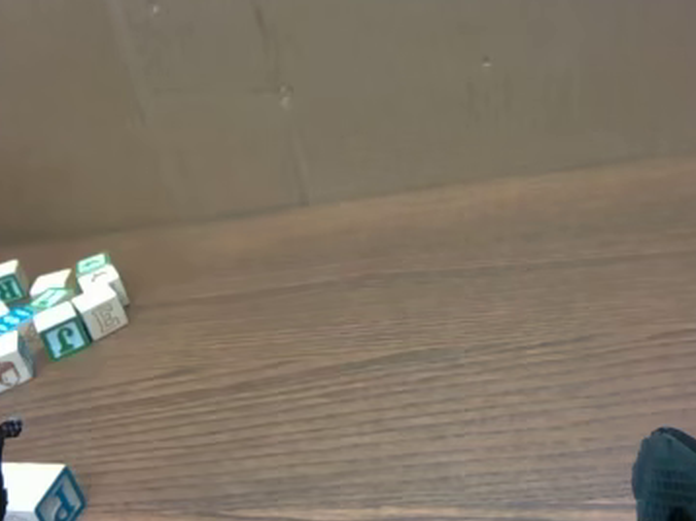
How far does the green-lettered cube at (57, 323) sit to either side of the jaws? Give it in cm. No need to be exact. Write numbers in words.

twenty-one centimetres left

How much more must the gripper move forward for its fingers to be level with the green-lettered cube at (57, 323)? Give it in cm. No need to be exact. Write numbers in words.

thirty-three centimetres

